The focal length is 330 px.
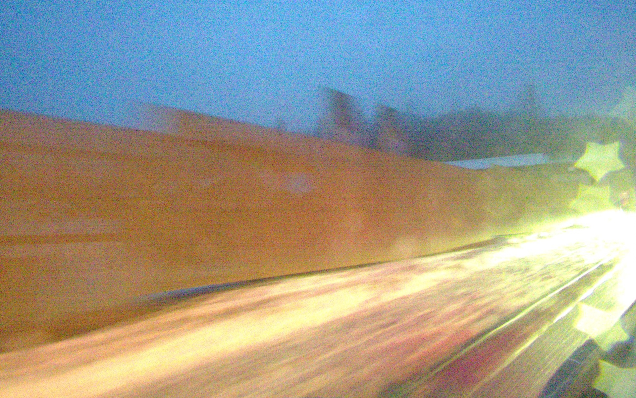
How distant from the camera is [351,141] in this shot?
257 inches

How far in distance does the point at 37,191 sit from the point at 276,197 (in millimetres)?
2552

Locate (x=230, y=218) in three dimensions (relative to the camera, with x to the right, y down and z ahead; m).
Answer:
(-1.06, 0.28, 4.18)

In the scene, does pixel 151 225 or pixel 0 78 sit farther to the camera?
pixel 151 225

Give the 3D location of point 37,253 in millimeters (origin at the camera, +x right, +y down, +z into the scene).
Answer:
(-2451, 498, 2914)

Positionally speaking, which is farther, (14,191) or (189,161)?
(189,161)

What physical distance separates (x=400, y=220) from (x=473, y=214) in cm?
311

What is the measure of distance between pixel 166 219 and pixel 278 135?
1840mm

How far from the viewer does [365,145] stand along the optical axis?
580 cm

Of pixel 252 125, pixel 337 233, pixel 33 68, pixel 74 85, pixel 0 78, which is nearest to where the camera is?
pixel 0 78

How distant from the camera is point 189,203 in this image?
3829 millimetres

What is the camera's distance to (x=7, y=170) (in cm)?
282

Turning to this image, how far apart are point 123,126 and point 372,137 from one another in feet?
13.6

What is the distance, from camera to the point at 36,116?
293 centimetres

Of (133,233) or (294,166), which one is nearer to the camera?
(133,233)

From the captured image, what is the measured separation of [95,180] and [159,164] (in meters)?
0.62

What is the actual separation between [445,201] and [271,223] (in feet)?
15.5

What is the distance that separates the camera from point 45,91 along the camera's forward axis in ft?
9.63

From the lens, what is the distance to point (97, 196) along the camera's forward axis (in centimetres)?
325

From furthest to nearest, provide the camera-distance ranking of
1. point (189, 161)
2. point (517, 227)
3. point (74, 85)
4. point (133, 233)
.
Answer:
point (517, 227), point (189, 161), point (133, 233), point (74, 85)

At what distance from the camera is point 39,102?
2951 mm

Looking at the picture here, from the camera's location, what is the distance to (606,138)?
225 ft

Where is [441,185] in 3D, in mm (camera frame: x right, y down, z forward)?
(2912, -219, 7479)
